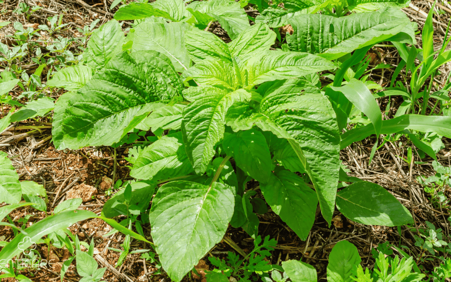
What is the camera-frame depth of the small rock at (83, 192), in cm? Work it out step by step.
Opposite edges: (68, 190), (95, 194)
Physical size across the view: about 3.3 cm
Size in pixels = sqrt((95 - 68)^2 + (194 - 190)^2) = 27 px
Focal length: about 790 px
Depth = focal length * physical size / size in pixels = 790 * 3.3 / 27 = 96.6 cm
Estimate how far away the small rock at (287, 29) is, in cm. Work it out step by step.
Opposite edges: (280, 30), (293, 30)
Physical size across the view: about 2.0 cm
Size in pixels = 293 - 280 = 13 px
Depth = focal length * physical size / size in pixels = 790 * 2.0 / 13 = 121.5 cm
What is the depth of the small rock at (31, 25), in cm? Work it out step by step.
Opposite edges: (23, 25), (38, 25)
Physical size across the view: about 2.1 cm
Size in pixels = 38 - 23 = 15 px
Depth = focal length * physical size / size in pixels = 790 * 2.1 / 15 = 110.6 cm
